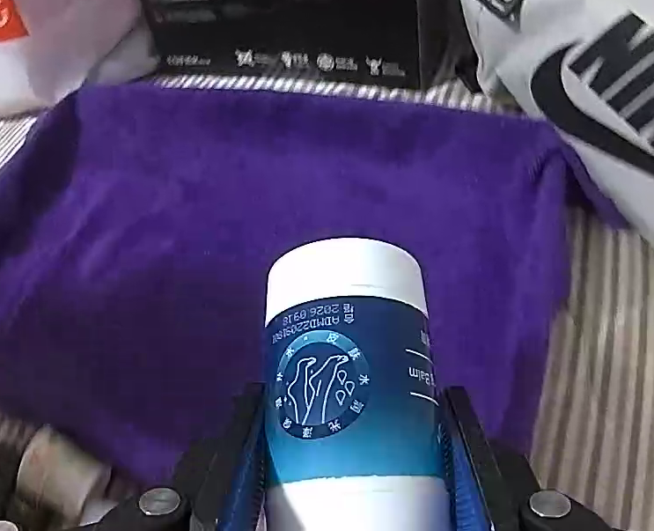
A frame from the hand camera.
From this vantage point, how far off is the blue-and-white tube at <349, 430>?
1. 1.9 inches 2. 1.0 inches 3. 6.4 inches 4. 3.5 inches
4. 3.5 inches
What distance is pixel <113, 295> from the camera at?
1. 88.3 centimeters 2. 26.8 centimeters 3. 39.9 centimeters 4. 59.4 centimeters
2. 26.8 centimeters
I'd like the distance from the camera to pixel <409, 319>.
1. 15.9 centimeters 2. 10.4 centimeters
2. 10.4 centimeters
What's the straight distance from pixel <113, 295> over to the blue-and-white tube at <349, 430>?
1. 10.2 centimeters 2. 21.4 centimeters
2. 21.4 centimeters
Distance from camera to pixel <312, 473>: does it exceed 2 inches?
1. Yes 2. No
1. Yes
